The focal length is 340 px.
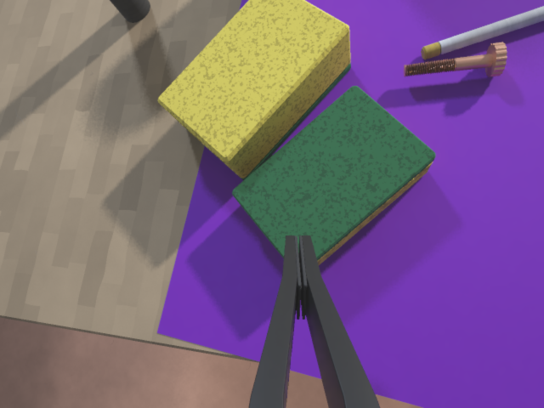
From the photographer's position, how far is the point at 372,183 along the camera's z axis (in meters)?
0.191

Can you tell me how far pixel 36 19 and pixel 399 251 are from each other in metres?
0.400

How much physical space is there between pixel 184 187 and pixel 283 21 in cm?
13.1

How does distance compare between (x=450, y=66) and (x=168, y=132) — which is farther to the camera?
(x=168, y=132)

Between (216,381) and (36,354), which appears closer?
(216,381)

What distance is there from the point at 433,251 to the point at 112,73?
290mm

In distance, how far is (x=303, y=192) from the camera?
200 millimetres

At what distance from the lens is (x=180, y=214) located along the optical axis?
0.807 ft

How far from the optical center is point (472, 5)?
9.11 inches

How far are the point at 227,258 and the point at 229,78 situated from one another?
4.61 inches

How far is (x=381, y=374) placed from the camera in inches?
7.48

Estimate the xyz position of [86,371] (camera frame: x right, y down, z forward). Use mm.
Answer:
(-512, 463, 938)

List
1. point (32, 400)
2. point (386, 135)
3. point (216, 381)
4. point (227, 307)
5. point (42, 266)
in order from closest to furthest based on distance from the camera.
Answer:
point (386, 135), point (227, 307), point (42, 266), point (216, 381), point (32, 400)

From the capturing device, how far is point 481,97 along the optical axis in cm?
21.4

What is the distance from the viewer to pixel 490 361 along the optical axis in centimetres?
17.9

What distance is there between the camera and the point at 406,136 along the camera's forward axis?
193mm

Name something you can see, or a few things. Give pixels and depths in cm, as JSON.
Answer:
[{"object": "sponge", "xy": [334, 175], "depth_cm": 19.8}, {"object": "pen", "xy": [483, 33], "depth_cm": 21.6}, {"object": "bolt", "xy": [464, 64], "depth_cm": 20.9}]

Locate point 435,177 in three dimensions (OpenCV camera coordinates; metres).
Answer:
(0.101, -0.016, 0.209)
